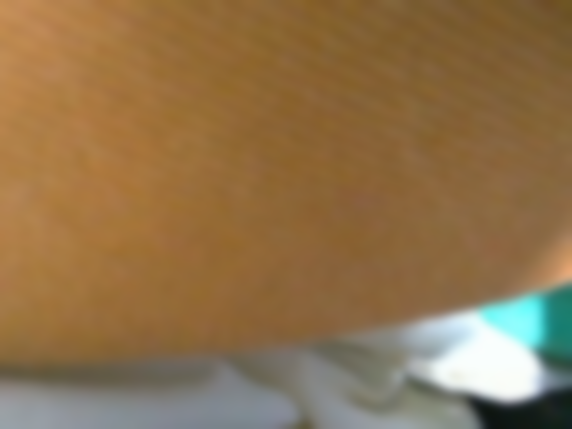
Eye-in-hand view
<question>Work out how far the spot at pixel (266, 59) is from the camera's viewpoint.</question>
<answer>Looks like 0.045 m.</answer>
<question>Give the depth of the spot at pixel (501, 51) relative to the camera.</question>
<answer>Maybe 0.046 m.</answer>
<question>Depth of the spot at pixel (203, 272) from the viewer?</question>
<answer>It's about 0.055 m away.</answer>
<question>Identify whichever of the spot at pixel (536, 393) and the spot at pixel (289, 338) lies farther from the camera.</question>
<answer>It would be the spot at pixel (536, 393).</answer>
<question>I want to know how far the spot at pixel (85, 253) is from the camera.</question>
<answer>Approximately 0.053 m.</answer>
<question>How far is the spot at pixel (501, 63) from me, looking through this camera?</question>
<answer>Depth: 0.046 m.</answer>
